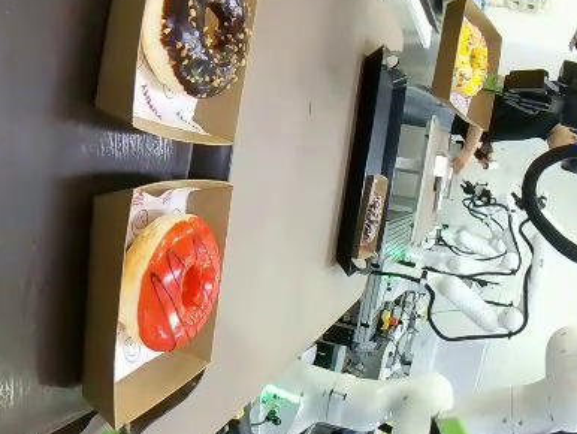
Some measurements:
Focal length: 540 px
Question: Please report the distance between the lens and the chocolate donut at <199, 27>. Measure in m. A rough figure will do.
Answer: From where the picture was taken, the chocolate donut at <199, 27> is about 0.30 m away.

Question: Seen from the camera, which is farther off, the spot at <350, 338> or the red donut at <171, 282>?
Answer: Out of the spot at <350, 338> and the red donut at <171, 282>, the one further from the camera is the spot at <350, 338>.

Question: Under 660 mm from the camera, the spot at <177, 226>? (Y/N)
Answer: Y

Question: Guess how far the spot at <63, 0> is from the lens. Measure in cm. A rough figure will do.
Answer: The spot at <63, 0> has a depth from the camera of 24 cm.

